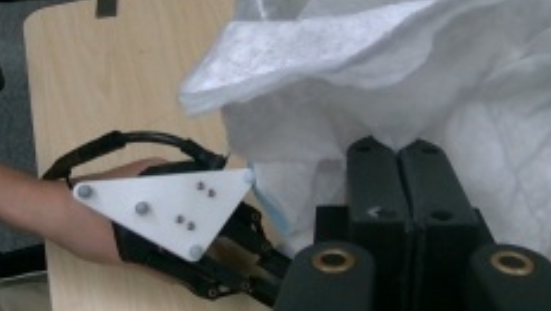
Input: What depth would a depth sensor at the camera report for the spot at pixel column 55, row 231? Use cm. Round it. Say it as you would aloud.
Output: Thirty-six centimetres
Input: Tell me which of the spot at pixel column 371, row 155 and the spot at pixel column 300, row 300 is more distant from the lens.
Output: The spot at pixel column 371, row 155
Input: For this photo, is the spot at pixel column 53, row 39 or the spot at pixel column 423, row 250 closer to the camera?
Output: The spot at pixel column 423, row 250
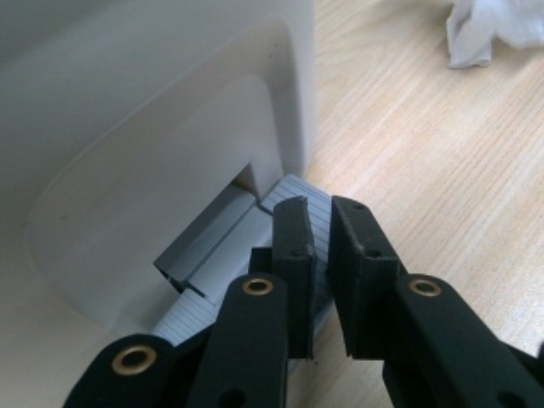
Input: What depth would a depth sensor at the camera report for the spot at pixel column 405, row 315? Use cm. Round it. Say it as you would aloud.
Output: Six centimetres
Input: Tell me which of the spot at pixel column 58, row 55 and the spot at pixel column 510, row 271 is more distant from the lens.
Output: The spot at pixel column 510, row 271
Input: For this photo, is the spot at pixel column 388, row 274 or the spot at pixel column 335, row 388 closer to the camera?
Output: The spot at pixel column 388, row 274
